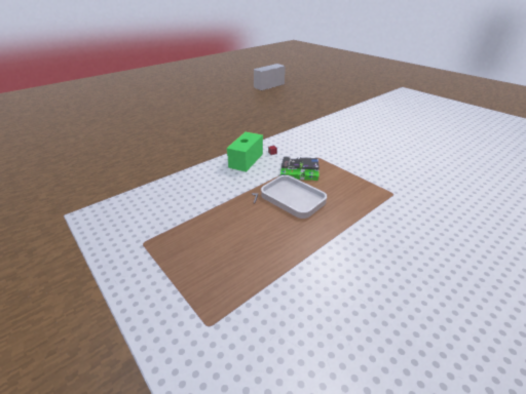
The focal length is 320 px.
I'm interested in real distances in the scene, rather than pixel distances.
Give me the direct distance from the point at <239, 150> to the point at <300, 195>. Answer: 193 millimeters
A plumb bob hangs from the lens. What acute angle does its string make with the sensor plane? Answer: 36°
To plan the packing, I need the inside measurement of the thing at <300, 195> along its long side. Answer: 126 millimeters
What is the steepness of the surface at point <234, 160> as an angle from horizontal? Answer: 90°
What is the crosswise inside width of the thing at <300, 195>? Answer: 86 millimeters
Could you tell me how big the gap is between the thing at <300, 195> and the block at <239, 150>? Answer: 93 millimeters
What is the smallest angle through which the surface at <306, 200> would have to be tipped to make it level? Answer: 1°
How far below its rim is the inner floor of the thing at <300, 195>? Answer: 12 millimeters
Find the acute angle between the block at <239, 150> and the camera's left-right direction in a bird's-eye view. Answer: 66°
